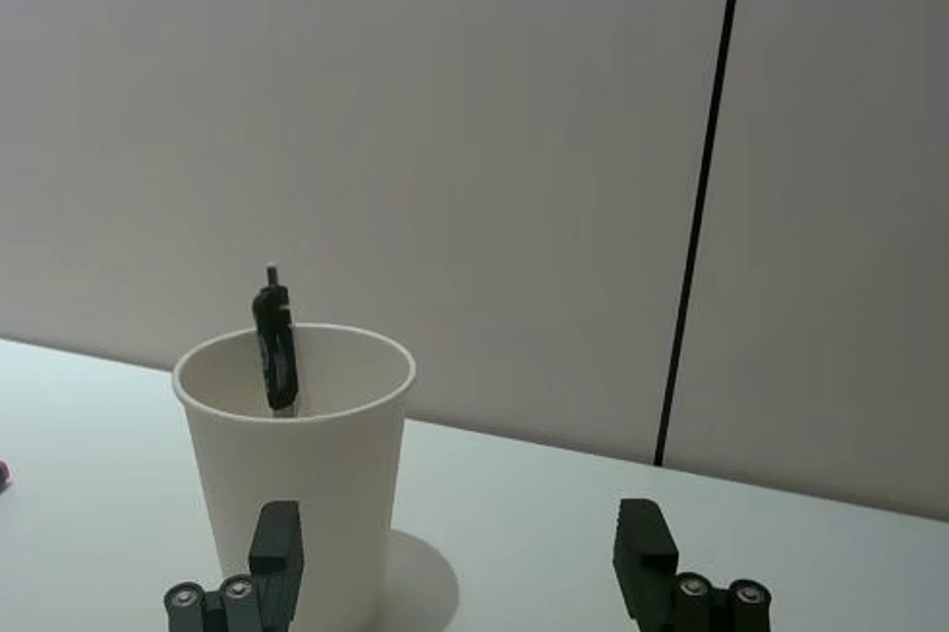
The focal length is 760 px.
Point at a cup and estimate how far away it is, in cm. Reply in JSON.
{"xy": [327, 459], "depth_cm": 25.2}
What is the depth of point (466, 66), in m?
0.396
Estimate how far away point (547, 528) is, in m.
0.378
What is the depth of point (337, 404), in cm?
31.7
